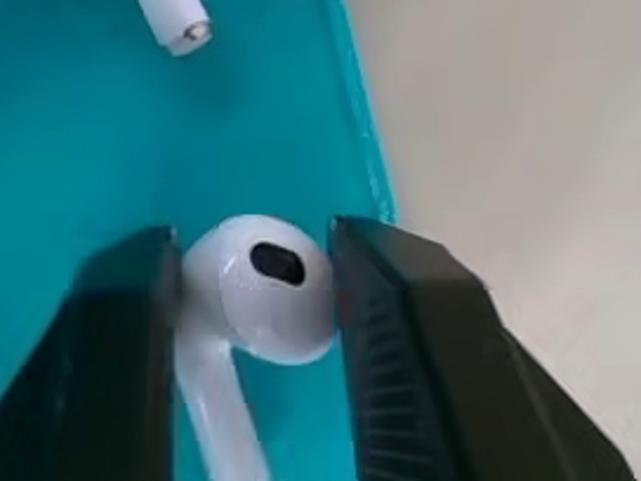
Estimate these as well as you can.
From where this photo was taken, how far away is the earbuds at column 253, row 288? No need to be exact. 4 in.
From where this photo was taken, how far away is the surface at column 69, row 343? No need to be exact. 3 in.
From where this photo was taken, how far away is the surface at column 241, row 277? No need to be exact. 4 in.
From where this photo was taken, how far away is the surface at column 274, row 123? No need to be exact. 6 in.
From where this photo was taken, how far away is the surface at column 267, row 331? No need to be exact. 4 in.
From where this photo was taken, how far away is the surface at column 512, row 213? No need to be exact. 6 in.
